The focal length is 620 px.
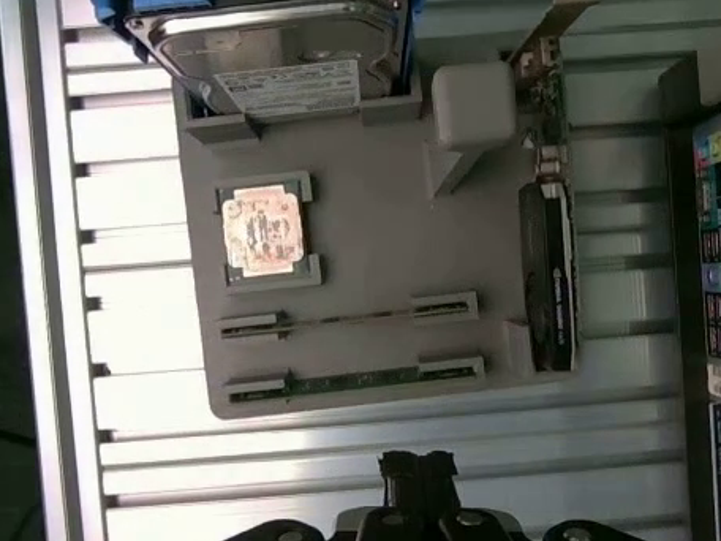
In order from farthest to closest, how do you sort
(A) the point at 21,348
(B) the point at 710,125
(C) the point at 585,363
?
(A) the point at 21,348, (C) the point at 585,363, (B) the point at 710,125

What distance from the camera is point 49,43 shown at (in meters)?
0.376

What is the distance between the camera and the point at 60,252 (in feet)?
1.230

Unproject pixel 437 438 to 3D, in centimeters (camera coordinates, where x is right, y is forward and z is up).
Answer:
(4.6, 36.6, -10.0)

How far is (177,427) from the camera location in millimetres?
374

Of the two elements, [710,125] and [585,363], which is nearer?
[710,125]

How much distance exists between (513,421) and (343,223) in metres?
0.154

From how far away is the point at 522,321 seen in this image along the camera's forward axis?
34.4 cm

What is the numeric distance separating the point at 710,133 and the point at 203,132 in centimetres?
27.2

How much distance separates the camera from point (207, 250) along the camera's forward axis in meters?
0.362

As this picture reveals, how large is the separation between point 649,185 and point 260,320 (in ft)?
0.791

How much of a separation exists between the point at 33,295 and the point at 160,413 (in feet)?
0.335

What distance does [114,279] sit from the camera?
374 millimetres

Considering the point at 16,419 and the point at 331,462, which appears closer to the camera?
the point at 331,462

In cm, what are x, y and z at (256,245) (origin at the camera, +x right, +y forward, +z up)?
(-5.7, 34.7, 1.3)

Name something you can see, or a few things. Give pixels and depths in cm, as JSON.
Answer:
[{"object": "square processor chip", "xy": [264, 228], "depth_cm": 34.7}, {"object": "dark expansion card", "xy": [549, 279], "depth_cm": 28.5}, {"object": "ram", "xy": [351, 320], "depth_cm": 35.4}, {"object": "hard drive", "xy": [279, 41], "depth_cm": 24.0}, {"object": "grey tray", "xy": [373, 247], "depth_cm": 35.7}]

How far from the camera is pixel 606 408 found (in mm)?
364

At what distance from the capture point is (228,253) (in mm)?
348
